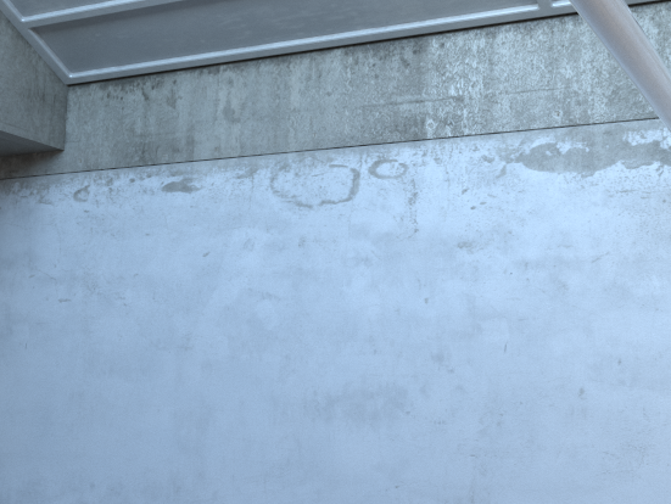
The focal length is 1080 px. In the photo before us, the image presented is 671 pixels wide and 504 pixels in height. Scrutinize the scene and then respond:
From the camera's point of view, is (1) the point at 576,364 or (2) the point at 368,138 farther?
(2) the point at 368,138

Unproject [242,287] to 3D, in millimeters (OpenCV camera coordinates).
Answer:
(-427, 165, 4967)

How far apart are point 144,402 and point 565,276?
2081mm

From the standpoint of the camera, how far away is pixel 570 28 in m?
4.44

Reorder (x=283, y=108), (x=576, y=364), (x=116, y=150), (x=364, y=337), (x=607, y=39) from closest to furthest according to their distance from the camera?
(x=607, y=39), (x=576, y=364), (x=364, y=337), (x=283, y=108), (x=116, y=150)

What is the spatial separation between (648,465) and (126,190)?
2.75m

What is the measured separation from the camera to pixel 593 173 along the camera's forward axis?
14.2 ft

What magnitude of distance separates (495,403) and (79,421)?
2.10 meters

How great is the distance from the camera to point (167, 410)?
5.06 metres

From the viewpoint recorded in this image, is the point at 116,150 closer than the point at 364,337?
No

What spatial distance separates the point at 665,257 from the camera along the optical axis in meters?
4.17

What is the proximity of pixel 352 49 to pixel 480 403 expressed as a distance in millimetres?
1671

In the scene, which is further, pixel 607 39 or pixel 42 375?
pixel 42 375

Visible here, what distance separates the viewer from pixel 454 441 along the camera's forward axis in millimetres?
4440

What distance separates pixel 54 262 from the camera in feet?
18.0

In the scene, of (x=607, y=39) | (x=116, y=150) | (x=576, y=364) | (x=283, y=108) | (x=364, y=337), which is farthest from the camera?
(x=116, y=150)

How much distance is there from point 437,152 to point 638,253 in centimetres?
94

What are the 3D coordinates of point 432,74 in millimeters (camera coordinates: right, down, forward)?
(421, -768, 4681)

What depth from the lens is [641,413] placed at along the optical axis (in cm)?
414

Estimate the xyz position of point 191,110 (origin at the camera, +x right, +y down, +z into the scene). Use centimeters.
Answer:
(-70, -69, 522)

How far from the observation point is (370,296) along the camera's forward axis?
468 cm

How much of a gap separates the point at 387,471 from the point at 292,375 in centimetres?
60

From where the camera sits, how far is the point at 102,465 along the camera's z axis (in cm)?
519
